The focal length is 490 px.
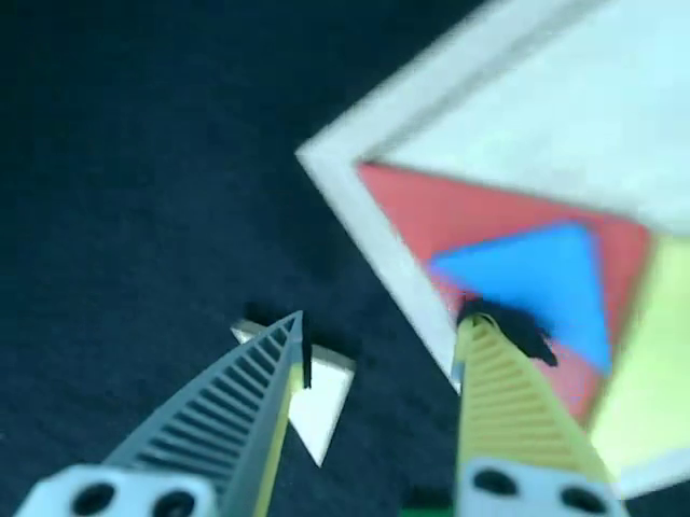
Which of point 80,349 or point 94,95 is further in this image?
point 80,349

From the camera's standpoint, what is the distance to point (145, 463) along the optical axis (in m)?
0.077

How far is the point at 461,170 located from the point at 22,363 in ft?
0.479

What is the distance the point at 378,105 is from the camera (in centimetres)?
11.2

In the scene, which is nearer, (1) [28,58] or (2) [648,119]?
(2) [648,119]

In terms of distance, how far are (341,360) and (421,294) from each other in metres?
0.030

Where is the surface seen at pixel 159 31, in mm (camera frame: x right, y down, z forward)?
(-42, -53, 119)

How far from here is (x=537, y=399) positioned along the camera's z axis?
0.295 ft

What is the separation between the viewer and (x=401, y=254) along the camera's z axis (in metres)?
0.121

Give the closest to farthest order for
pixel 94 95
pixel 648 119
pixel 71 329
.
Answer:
pixel 648 119 < pixel 94 95 < pixel 71 329

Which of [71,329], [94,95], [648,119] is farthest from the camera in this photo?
[71,329]

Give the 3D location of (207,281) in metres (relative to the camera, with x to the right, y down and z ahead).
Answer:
(-0.035, 0.008, 0.137)

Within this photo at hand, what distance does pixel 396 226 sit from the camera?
0.393 feet

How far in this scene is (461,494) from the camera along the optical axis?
0.224 feet

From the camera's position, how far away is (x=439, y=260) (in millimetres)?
119

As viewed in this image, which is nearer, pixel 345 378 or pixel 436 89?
pixel 436 89

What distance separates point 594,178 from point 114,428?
154 mm

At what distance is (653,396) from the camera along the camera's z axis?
12.0cm

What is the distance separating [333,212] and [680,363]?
91mm

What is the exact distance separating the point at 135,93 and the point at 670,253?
0.132 meters

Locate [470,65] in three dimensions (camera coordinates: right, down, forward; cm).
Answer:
(2.9, -4.0, 10.6)

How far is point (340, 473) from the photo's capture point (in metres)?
0.148

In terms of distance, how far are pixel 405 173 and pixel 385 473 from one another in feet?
0.292
